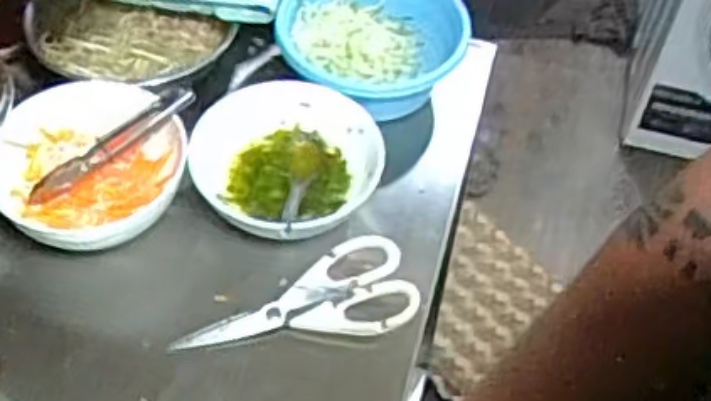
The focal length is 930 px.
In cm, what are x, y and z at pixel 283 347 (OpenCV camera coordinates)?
(-6.2, 12.8, 81.1)

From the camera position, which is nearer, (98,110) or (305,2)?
(98,110)

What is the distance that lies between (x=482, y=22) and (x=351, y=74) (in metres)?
1.477

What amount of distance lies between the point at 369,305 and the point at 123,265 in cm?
24.6

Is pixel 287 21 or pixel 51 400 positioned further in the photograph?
pixel 287 21

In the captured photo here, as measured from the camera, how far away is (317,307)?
0.814 meters

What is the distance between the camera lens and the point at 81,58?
93.6cm

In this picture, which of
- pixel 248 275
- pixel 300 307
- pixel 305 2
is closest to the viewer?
pixel 300 307

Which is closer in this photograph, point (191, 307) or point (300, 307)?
point (300, 307)

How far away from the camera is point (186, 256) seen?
892 mm

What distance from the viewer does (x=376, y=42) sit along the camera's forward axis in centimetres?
99.0

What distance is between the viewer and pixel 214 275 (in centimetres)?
89.8

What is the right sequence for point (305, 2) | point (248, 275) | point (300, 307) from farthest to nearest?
point (305, 2), point (248, 275), point (300, 307)

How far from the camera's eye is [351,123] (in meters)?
0.897

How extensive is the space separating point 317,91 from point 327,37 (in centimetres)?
9.7

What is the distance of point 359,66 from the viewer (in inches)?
38.11

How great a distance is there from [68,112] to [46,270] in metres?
0.151

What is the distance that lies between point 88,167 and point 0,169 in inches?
3.01

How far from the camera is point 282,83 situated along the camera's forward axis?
88.8 centimetres

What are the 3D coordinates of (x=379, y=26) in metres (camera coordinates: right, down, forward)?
(0.026, -0.188, 1.001)

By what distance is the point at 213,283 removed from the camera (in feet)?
2.948

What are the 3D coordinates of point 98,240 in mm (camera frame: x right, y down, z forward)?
(-220, 34, 791)

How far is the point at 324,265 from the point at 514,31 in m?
1.608
